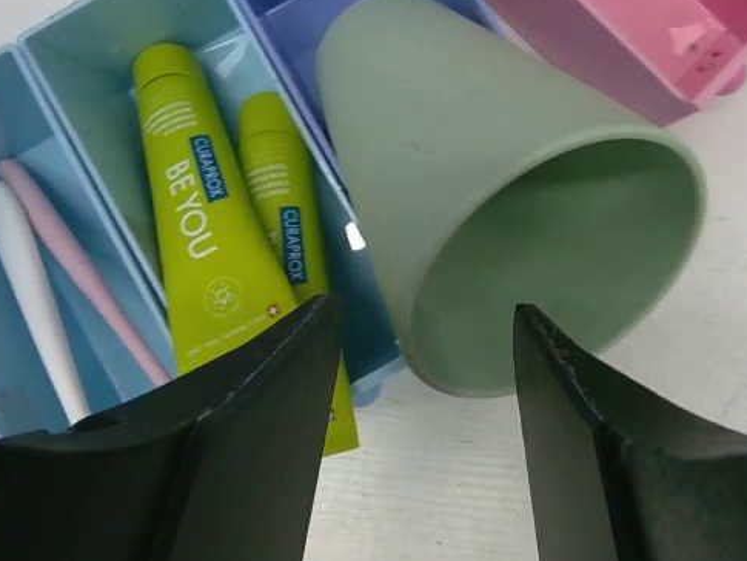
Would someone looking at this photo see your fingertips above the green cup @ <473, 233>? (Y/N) N.
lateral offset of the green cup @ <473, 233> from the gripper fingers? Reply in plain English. I'd say 0.014 metres right.
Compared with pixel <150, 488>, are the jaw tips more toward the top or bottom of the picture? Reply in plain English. The jaw tips are closer to the top edge than pixel <150, 488>.
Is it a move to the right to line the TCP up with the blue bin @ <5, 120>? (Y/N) N
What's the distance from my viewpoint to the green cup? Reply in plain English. That's 0.201 metres.
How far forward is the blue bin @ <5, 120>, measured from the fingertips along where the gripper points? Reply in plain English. 0.106 metres from the fingertips.
